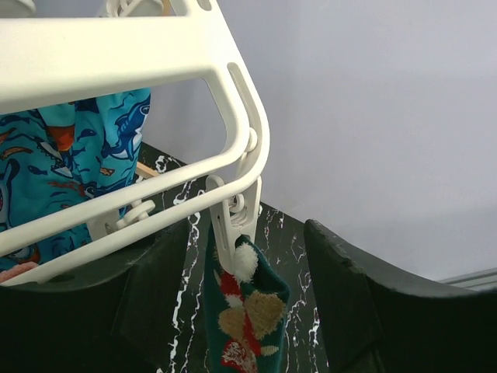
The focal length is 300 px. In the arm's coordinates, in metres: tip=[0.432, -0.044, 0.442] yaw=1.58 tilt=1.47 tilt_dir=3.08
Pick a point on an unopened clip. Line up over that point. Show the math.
Unopened clip: pixel (229, 234)
Spot straight below the gripper: (245, 228)
Offset right in the picture ≈ -0.009 m
Offset up in the picture ≈ -0.004 m
Picture right, in the arm's axes = (cos(yaw), sin(yaw)) = (cos(1.58), sin(1.58)) = (-0.009, 1.000)
Picture up, in the arm's axes = (-sin(yaw), cos(yaw)) = (-1.000, -0.009)
Move = offset right * picture right + offset up * picture up = -0.009 * (-0.009, 1.000) + (-0.004) * (-1.000, -0.009) = (0.004, -0.009) m
Goal = tip + move = (0.432, -0.044) + (0.004, -0.009) = (0.436, -0.053) m
Distance to move = sqrt(0.004^2 + (-0.009)^2) = 0.010 m
Already lined up (within 0.02 m)? 0.010 < 0.02, so yes
